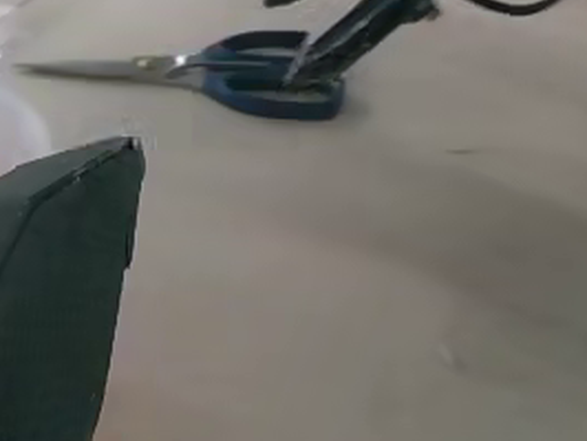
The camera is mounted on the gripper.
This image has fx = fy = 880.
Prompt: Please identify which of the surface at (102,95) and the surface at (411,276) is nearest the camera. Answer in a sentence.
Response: The surface at (411,276) is in front.

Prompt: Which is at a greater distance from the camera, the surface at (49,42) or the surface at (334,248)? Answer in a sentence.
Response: The surface at (49,42) is more distant.

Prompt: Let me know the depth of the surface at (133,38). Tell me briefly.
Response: Roughly 0.488 metres.

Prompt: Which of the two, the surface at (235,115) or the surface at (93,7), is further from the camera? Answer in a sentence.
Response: The surface at (93,7) is more distant.

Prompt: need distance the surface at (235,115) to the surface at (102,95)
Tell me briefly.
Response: Close to 0.068 metres.

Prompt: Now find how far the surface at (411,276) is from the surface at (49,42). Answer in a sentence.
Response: The distance is about 0.244 metres.

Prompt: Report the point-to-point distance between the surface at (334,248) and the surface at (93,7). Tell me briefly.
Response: Roughly 0.234 metres.

